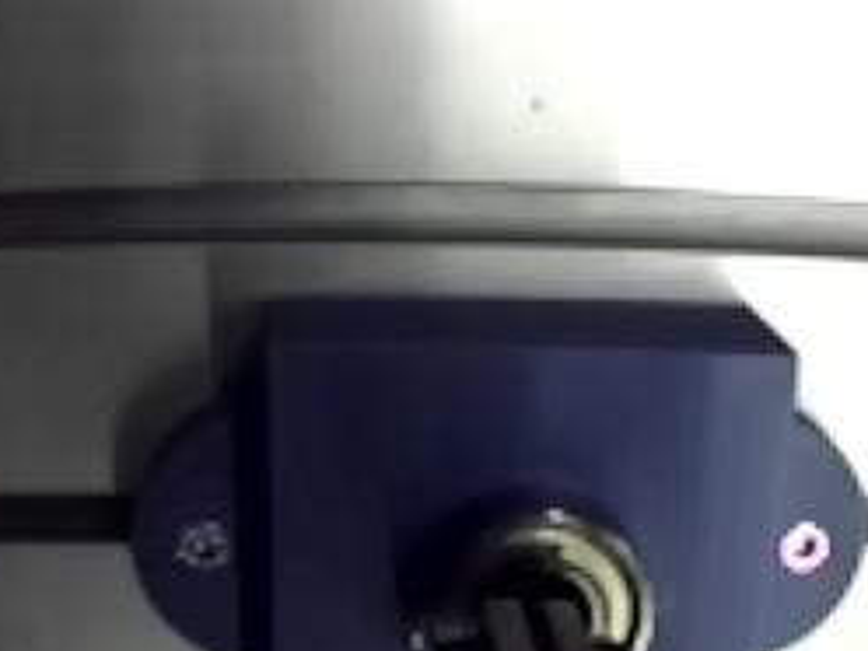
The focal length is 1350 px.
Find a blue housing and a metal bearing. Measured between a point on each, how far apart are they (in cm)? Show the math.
Blue housing: at (533, 414), depth ≈ 18.3 cm
Metal bearing: at (603, 565), depth ≈ 18.3 cm
Gap across the image ≈ 2.3 cm
Depth gap = 18.3 − 18.3 = 0.0 cm
Distance = √(gap across the image² + depth gap²) = √(2.3² + 0.0²) = 2.3 cm
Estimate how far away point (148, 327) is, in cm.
20.4
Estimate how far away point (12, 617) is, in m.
0.23
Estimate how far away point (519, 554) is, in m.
0.18
